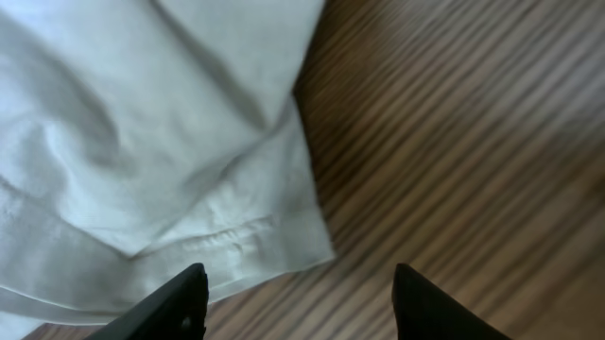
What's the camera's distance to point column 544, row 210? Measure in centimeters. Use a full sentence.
The estimated depth of point column 544, row 210 from the camera is 14.8 centimeters.
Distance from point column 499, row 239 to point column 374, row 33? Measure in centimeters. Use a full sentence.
Between point column 374, row 33 and point column 499, row 239, the distance is 11.4 centimeters.
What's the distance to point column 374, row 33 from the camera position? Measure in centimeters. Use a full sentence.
Measured from the camera, point column 374, row 33 is 13.2 centimeters away.
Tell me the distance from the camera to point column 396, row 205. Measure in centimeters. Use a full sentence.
Point column 396, row 205 appears at a camera distance of 14.2 centimeters.
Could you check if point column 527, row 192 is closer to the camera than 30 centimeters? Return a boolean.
True
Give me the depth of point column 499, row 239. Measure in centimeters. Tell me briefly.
Point column 499, row 239 is at a depth of 14.8 centimeters.
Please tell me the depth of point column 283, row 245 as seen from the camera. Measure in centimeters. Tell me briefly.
The camera depth at point column 283, row 245 is 14.0 centimeters.
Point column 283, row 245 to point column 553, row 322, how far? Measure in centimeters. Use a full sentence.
Measured in 3D, the distance from point column 283, row 245 to point column 553, row 322 is 14.5 centimeters.
